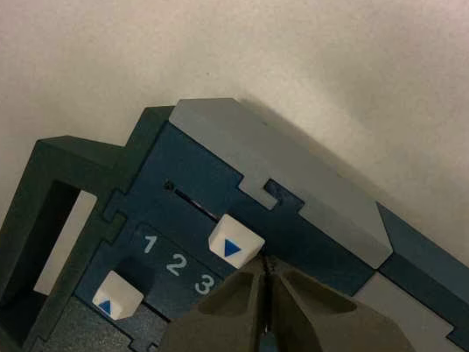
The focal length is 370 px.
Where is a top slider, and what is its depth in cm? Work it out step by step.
Position in the image: (237, 241)
Edge pixels: (213, 228), (254, 256)
Span in pixels = √((254 - 213)² + (256 - 228)²) = 50 px
True span ≈ 1.8 cm
Distance = focal length × true span / span in pixels = 370 × 1.8 / 50 = 13.3 cm
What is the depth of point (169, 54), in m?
0.227
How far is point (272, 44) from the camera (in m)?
0.212
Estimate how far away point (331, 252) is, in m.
0.145
